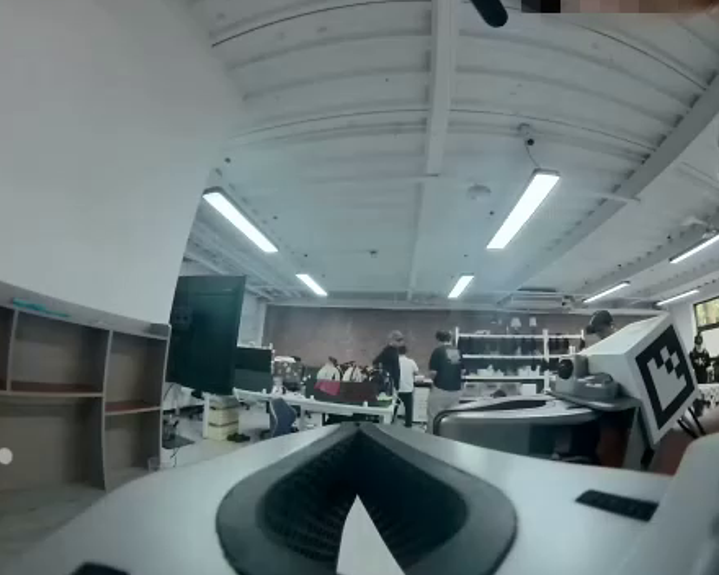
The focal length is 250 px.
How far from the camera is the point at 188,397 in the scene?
3727mm

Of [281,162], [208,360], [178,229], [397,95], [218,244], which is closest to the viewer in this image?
[178,229]

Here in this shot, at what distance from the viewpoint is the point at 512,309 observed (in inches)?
189.73

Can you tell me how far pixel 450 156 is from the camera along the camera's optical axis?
1936 millimetres

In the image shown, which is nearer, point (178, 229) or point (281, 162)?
point (178, 229)

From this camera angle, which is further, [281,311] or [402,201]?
[281,311]

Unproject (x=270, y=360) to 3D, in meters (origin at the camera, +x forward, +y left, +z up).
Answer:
(2.879, 1.115, -0.909)

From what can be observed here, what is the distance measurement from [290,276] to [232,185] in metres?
2.38

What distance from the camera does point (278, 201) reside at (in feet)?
8.84

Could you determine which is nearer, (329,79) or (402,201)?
(329,79)

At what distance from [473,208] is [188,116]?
270.5 cm

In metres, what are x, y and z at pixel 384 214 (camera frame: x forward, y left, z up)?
(2.899, -0.306, 0.878)

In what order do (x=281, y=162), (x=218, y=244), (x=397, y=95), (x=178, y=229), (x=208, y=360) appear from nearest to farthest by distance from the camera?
(x=178, y=229), (x=208, y=360), (x=397, y=95), (x=281, y=162), (x=218, y=244)

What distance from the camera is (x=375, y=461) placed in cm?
8.8

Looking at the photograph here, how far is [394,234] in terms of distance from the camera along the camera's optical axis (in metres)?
3.32

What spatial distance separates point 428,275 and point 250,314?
3.52 m

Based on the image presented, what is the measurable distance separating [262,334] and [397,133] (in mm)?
4466

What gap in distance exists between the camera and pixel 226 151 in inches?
75.28

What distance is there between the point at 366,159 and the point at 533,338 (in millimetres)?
4974

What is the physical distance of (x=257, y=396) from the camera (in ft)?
8.93

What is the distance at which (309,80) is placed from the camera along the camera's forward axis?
1353 mm

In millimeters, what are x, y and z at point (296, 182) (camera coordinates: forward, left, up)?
(2358, 632, 1080)

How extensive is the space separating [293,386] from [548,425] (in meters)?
3.23
